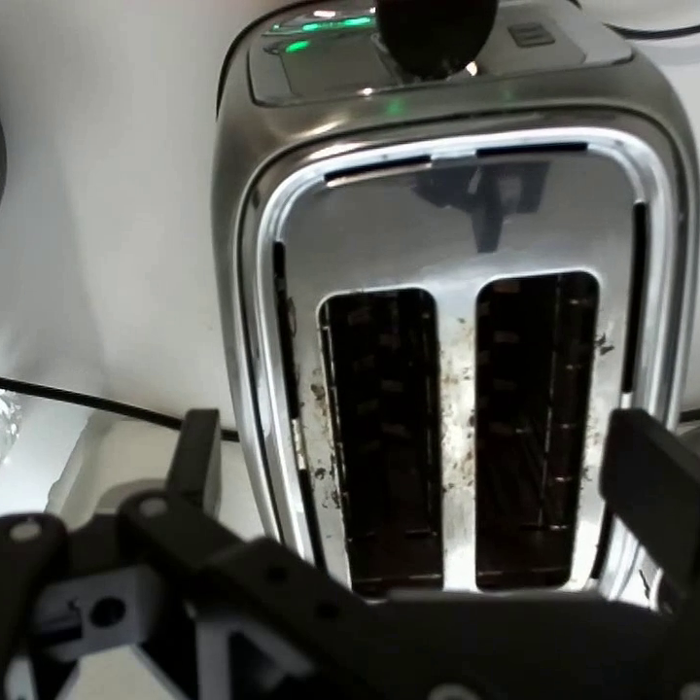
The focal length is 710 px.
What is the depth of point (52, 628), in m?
0.106
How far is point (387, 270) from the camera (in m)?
0.215
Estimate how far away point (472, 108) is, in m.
0.193
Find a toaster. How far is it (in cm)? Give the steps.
Location: (454, 212)
Edges: (221, 298), (692, 298)
Size in the image = 692 - 221 = 471 px
True size ≈ 14.3 cm
Distance from the camera = focal length * true size / size in the image = 710 * 14.3 / 471 = 21.6 cm
